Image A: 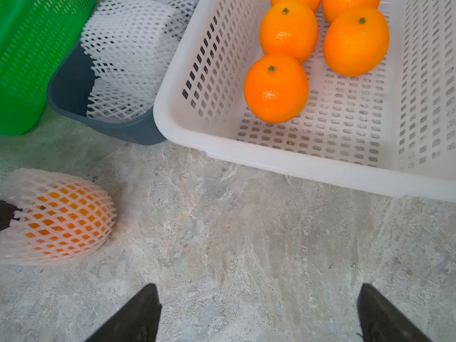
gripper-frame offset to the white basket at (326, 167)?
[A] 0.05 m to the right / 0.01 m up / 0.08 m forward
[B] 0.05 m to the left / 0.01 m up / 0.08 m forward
A
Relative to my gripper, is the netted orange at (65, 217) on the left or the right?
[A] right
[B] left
B
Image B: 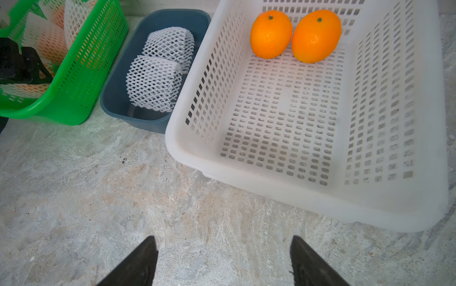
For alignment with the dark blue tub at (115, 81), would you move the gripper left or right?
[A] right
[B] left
B
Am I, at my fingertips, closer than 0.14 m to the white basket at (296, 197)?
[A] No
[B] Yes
B
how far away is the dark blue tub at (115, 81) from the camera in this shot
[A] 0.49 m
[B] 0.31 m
B
